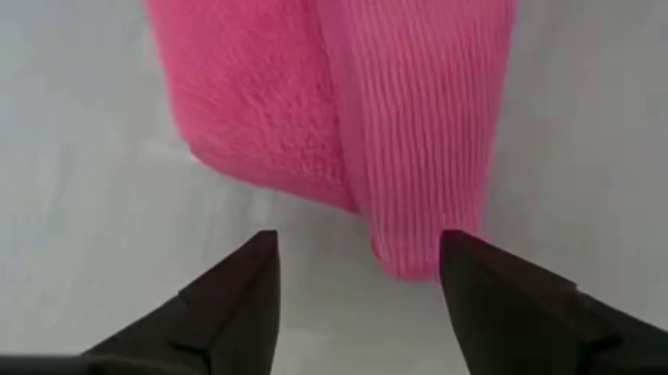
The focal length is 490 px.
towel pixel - (341, 51)
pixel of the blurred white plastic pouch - not visible
